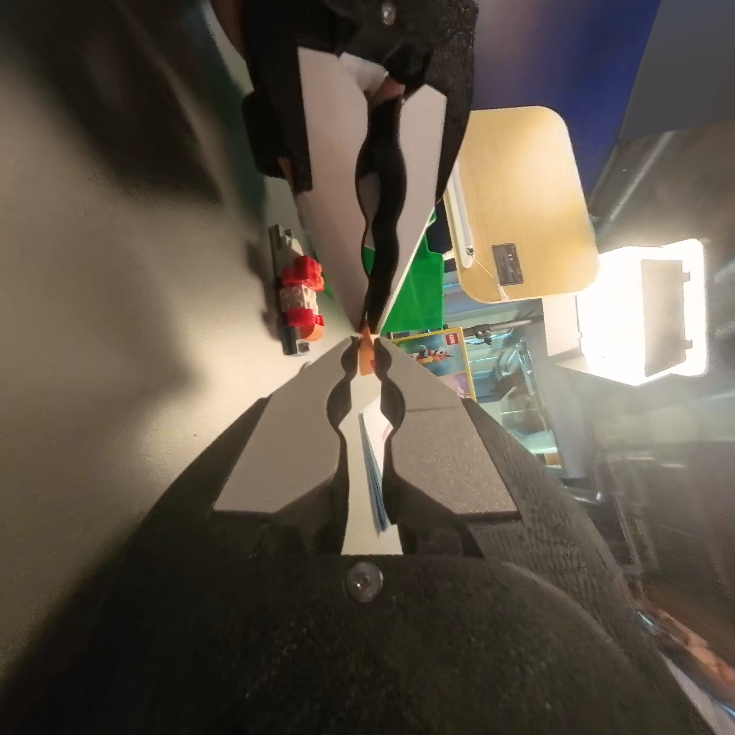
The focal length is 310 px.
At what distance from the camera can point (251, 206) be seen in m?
0.17

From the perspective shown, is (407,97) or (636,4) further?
(636,4)

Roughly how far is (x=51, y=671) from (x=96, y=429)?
0.156 feet

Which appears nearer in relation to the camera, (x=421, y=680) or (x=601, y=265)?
(x=421, y=680)

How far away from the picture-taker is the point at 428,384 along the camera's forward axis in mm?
103

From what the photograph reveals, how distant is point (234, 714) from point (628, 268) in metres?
0.63

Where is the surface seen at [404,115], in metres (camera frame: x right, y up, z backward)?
(0.014, 0.098, -0.120)

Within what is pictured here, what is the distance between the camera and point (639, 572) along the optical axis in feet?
12.29

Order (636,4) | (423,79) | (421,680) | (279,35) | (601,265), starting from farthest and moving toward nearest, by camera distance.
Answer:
(636,4)
(601,265)
(423,79)
(279,35)
(421,680)

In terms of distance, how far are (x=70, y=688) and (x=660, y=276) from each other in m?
0.65

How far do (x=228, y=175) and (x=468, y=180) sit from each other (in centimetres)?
47.8

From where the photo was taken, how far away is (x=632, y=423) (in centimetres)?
339.1

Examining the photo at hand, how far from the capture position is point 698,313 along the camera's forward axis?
46.0 centimetres

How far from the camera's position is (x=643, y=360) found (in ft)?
1.54

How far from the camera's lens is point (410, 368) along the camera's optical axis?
0.361 feet

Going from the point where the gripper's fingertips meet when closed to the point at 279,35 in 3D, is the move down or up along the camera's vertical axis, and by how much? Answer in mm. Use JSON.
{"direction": "up", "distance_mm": 89}

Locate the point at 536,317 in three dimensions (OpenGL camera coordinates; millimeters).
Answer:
(418, 125, -764)

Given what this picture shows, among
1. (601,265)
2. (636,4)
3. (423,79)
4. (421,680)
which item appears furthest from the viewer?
(636,4)

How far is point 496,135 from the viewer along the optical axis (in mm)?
526

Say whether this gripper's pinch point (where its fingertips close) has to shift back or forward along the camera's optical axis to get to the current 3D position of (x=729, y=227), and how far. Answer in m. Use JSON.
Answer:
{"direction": "forward", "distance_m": 2.189}

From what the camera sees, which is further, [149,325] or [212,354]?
[212,354]

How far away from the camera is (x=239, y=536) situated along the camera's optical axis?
0.06 meters

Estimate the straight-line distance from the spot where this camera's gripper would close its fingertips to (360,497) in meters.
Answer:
0.18

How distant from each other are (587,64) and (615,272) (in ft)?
4.27

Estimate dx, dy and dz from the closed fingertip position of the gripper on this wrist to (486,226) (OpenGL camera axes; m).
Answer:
(0.194, 0.216, -0.348)

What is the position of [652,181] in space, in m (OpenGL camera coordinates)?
(2.447, 1.594, -2.644)

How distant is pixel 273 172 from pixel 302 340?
0.282ft
